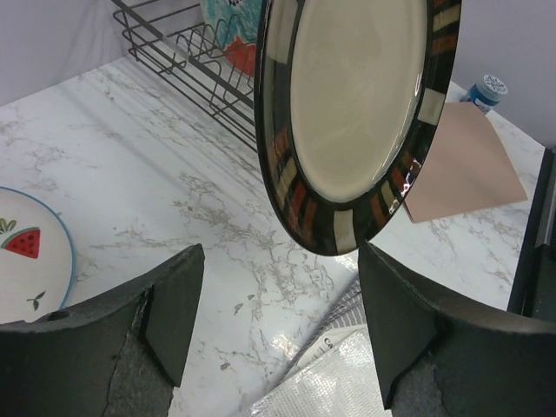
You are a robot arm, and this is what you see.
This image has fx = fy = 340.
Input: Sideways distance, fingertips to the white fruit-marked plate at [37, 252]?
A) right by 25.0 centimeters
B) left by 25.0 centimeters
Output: B)
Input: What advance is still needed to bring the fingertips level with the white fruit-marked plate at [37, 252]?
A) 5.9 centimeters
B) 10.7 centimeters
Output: B)
